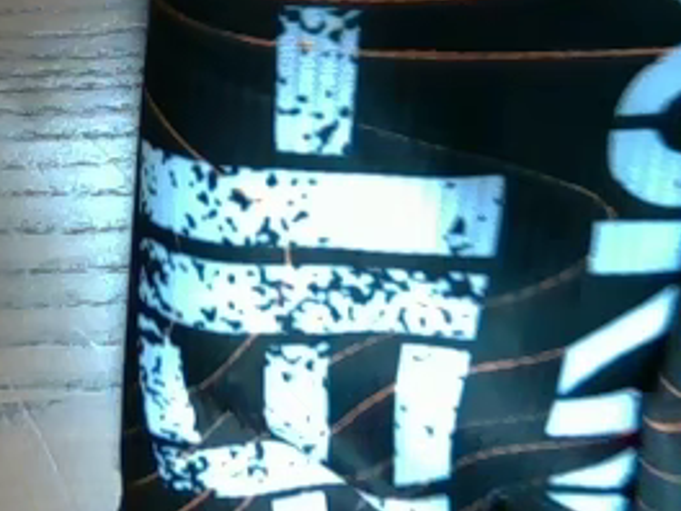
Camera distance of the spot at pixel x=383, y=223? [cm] Somewhere near 11.6 centimeters.
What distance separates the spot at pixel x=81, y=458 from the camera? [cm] Maybe 16.9 centimeters.
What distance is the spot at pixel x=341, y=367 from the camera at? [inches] Estimated at 5.0 inches.
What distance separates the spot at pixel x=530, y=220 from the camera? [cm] The spot at pixel x=530, y=220 sits about 11.7 centimeters away.
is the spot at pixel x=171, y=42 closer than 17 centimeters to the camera yes
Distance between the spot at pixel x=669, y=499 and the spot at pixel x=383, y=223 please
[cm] My estimate is 6.5 centimeters.
